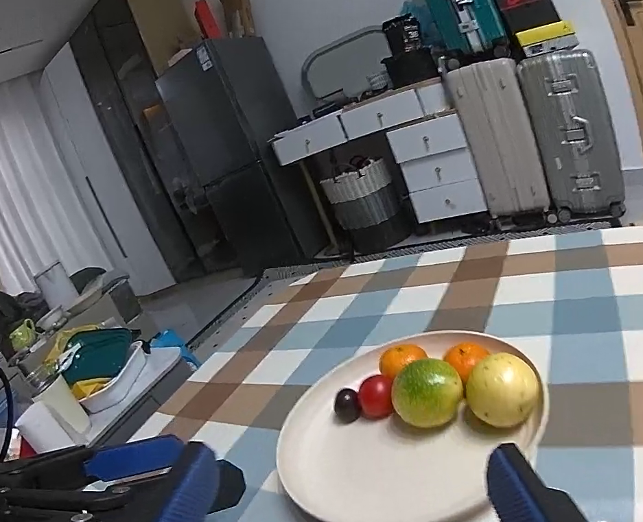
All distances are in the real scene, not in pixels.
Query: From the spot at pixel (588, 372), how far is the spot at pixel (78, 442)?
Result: 0.7 m
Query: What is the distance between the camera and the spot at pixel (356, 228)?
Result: 2.2 m
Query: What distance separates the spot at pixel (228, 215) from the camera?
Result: 2.5 m
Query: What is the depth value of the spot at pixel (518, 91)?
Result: 1.5 m
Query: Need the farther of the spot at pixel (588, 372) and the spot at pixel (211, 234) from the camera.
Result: The spot at pixel (211, 234)
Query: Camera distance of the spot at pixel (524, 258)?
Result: 0.4 m
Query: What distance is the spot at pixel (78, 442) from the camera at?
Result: 0.6 m
